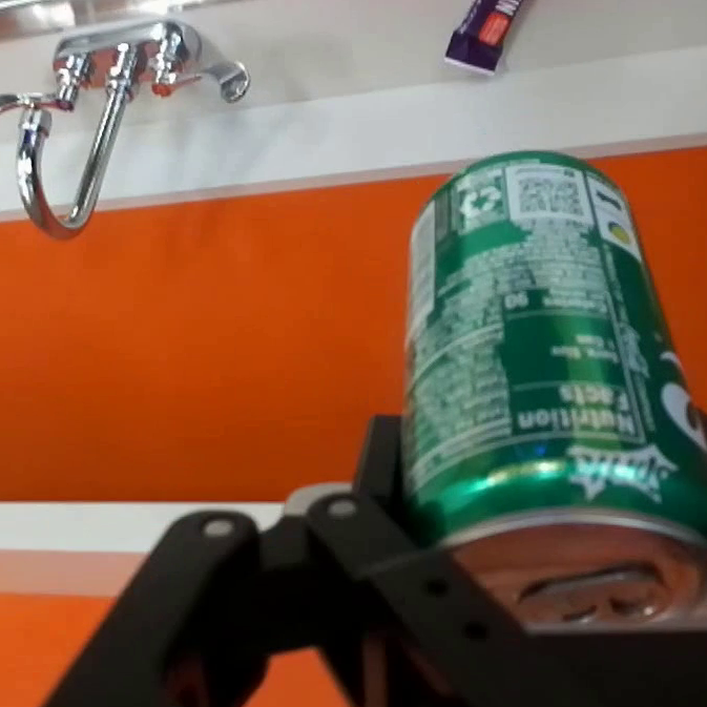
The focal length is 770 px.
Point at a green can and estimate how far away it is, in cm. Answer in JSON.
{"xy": [560, 486], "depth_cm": 11.4}
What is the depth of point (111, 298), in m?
0.764
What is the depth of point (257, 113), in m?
0.801
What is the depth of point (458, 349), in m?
0.139
